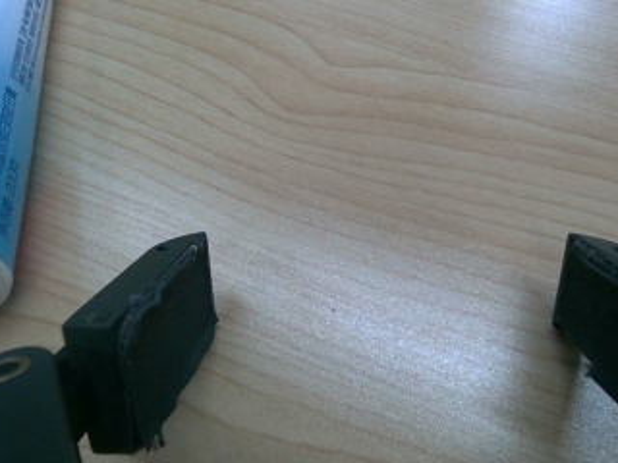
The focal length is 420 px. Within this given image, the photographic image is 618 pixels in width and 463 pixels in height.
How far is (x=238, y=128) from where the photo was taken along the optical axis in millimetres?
134

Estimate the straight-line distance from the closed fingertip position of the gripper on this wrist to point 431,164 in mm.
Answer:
35

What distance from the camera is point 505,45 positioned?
0.143m

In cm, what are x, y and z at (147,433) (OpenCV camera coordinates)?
(-2.5, 3.1, 6.7)

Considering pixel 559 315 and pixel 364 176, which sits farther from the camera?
pixel 364 176

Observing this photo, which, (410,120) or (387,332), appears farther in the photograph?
(410,120)

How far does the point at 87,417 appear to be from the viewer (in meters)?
0.064

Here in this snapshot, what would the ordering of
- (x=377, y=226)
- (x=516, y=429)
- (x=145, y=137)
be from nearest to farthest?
1. (x=516, y=429)
2. (x=377, y=226)
3. (x=145, y=137)

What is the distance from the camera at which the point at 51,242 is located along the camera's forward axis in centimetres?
12.0

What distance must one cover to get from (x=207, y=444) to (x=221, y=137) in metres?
0.085

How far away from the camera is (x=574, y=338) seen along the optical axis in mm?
80

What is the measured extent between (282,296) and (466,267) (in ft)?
0.157

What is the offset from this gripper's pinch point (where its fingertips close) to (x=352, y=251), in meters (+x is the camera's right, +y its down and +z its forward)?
(-0.007, -0.003, 0.000)

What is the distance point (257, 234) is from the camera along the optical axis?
11.6cm

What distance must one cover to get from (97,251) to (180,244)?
43 millimetres

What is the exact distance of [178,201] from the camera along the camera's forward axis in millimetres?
123

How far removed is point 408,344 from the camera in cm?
9.8

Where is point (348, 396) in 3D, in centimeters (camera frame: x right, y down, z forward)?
(0.9, 3.7, 9.4)

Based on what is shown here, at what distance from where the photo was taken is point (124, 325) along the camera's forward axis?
6.3 cm

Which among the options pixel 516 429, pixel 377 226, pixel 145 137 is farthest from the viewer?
pixel 145 137

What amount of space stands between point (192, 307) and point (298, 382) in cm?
3.2

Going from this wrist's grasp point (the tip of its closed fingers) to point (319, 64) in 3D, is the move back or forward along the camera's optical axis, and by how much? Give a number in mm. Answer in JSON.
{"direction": "forward", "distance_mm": 33}

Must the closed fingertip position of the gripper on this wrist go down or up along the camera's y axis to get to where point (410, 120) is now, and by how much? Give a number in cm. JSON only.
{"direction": "up", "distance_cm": 4.4}

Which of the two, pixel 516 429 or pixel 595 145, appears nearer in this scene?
pixel 516 429

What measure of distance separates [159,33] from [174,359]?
0.130 meters

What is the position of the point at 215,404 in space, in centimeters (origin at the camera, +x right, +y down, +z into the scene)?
(-2.1, 3.9, 9.6)

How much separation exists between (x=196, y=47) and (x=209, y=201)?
0.217ft
